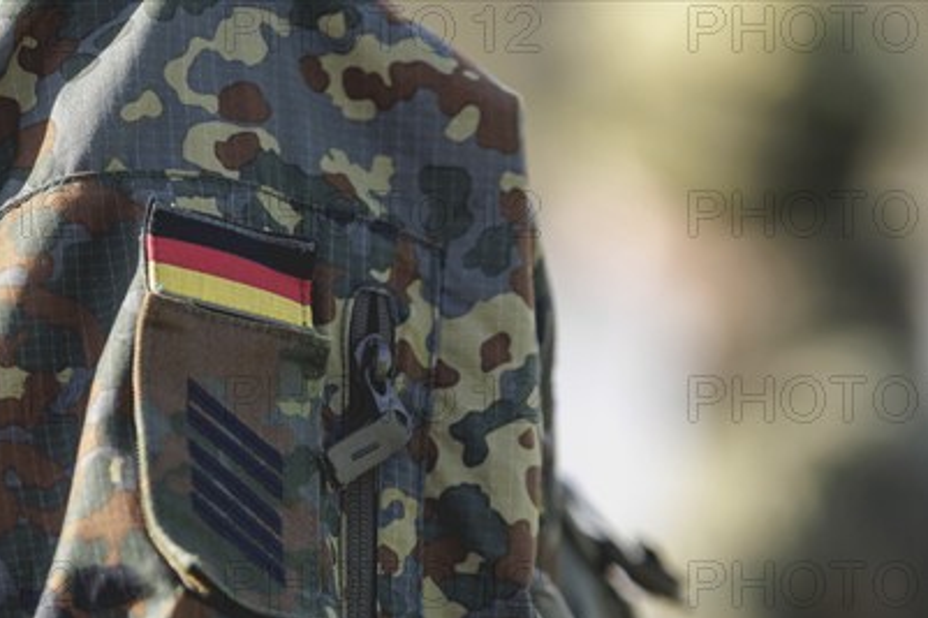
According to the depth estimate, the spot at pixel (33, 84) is 92.0 cm from the camera.
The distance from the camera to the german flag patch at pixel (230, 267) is 90.1 cm.
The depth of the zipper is 92.1 cm.
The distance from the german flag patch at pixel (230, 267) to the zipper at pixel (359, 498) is 8.3 cm.
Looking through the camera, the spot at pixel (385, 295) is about 93.8 cm away.
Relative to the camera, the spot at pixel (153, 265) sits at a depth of 88.2 cm.
